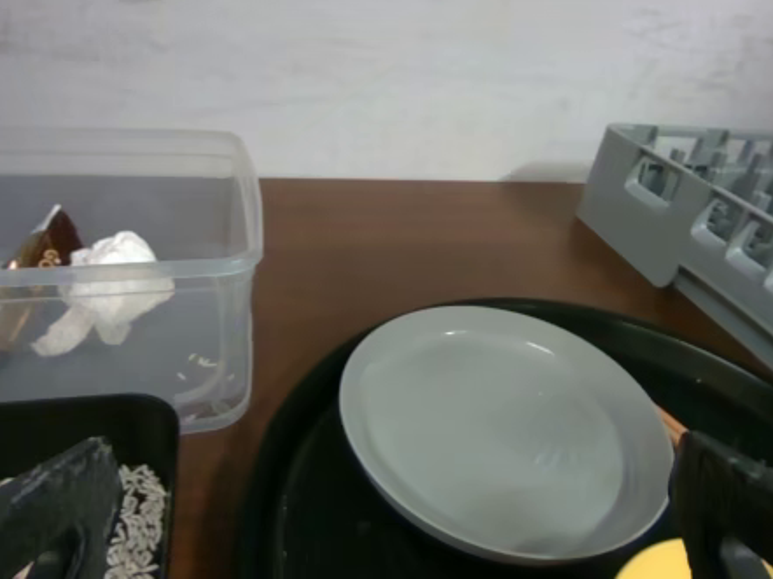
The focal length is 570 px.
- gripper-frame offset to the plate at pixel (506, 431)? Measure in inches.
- 2.5 in right, 6.5 in down, 7.5 in forward
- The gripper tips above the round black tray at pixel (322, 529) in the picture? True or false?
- true
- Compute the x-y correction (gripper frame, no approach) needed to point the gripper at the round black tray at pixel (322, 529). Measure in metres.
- 0.036 m left, 0.159 m down
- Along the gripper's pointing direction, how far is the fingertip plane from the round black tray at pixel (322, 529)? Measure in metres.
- 0.116 m
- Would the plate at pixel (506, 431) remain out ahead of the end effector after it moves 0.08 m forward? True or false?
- true
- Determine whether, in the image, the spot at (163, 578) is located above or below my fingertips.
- below
